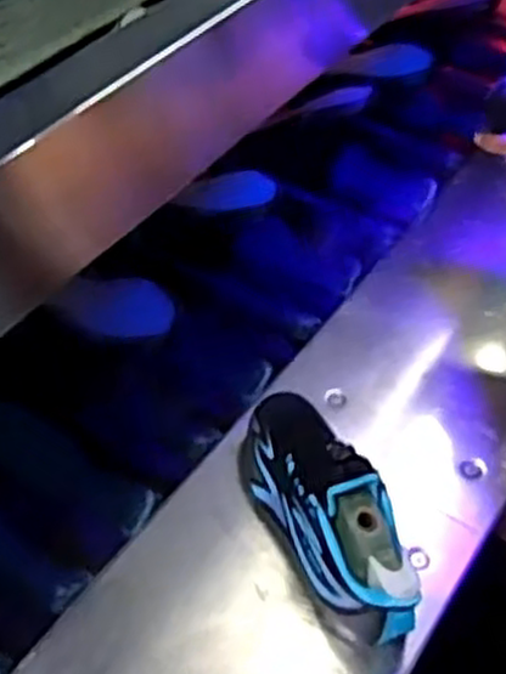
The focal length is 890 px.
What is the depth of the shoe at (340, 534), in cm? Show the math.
Edges: (259, 402), (409, 634)
Real size parallel to the image plane: about 21.9 cm
Size in the image = sqrt((409 - 259)^2 + (634 - 402)^2) = 276 px
Depth = focal length * real size / size in the image = 890 * 21.9 / 276 = 70.6 cm
